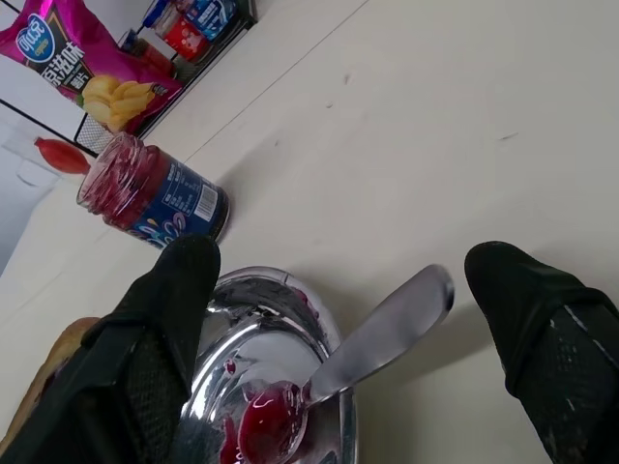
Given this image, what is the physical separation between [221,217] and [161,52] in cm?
42.7

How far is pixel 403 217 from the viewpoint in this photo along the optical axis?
16.5 cm

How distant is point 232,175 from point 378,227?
162 mm

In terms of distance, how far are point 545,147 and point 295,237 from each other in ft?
0.398

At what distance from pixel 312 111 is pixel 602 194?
185 mm

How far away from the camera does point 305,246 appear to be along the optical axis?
0.201 metres

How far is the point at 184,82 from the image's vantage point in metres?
0.514

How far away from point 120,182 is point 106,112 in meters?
0.345

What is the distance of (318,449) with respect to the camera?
0.416ft

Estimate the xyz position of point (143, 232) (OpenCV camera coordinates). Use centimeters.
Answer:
(-10.3, -0.1, 24.5)

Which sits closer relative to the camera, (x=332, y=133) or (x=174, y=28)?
(x=332, y=133)

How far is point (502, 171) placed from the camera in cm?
14.6

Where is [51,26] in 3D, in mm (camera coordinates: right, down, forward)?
(-295, -243, 442)

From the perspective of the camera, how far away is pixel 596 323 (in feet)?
0.202

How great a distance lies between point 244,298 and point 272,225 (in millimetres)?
61

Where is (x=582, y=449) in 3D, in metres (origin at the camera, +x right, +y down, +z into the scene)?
(0.045, 0.035, 0.061)

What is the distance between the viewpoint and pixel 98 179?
0.788ft

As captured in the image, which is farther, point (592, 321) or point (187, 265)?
point (187, 265)

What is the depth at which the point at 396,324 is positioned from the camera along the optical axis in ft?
0.273

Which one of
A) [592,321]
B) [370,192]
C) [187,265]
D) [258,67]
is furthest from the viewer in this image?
[258,67]

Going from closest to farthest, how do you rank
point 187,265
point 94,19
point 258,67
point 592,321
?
point 592,321
point 187,265
point 258,67
point 94,19

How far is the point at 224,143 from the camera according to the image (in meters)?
0.339

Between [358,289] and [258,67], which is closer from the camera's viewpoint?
[358,289]
